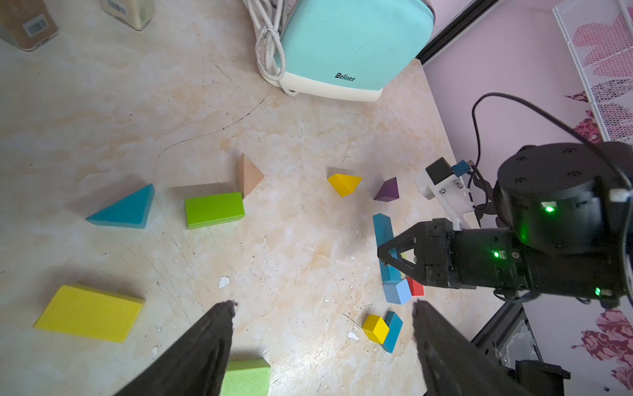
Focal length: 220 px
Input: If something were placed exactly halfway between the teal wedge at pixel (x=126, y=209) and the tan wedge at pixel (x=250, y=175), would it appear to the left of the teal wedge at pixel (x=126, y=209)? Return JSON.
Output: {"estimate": "no"}
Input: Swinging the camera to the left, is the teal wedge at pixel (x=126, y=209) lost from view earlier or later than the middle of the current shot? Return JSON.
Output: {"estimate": "later"}
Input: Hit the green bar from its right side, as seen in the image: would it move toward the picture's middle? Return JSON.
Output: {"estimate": "no"}
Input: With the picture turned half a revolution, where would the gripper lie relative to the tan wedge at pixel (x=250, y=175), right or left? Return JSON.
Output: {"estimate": "left"}
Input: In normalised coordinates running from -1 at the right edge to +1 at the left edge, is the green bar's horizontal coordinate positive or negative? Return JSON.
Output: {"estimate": "positive"}
